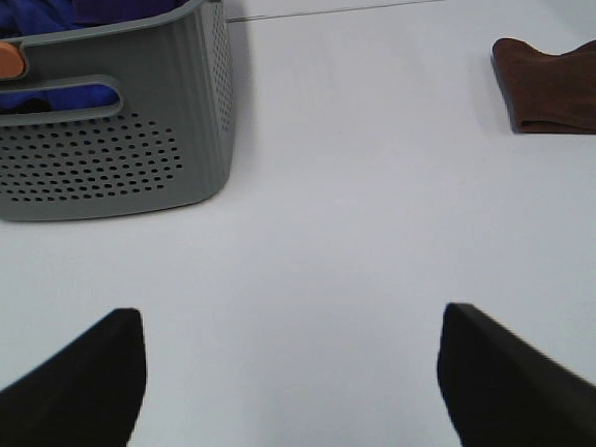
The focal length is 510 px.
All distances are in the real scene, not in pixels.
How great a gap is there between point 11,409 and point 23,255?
0.419m

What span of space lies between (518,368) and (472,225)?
0.383 meters

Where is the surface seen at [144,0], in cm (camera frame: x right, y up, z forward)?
(-15.7, 22.8, 51.6)

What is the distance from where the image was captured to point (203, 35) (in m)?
0.358

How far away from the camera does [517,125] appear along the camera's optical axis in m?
0.529

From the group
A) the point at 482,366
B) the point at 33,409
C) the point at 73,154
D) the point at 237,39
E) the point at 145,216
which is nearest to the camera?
the point at 33,409

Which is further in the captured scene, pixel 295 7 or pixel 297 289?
pixel 295 7

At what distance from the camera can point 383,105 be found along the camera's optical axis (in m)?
0.563

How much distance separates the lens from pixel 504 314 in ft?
1.307

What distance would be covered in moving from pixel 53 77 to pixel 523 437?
348 millimetres

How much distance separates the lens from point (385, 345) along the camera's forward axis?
384 millimetres

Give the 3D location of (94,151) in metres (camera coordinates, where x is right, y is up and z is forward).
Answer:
(-0.161, 0.057, 0.402)

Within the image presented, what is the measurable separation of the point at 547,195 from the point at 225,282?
303mm

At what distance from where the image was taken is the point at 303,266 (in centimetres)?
43.1

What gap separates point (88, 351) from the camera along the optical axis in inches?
3.72

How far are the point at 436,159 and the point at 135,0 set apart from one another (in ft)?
1.127

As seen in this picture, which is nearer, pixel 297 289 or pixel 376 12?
pixel 297 289

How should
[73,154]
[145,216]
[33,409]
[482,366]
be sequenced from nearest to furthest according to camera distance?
[33,409] → [482,366] → [73,154] → [145,216]

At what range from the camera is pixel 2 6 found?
0.508 meters

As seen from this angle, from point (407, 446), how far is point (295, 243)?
0.181 metres

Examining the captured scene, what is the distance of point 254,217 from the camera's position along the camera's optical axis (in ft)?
1.528

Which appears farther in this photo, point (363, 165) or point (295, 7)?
point (295, 7)

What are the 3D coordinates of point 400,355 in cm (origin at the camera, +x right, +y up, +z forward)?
(7.5, -9.6, 37.9)
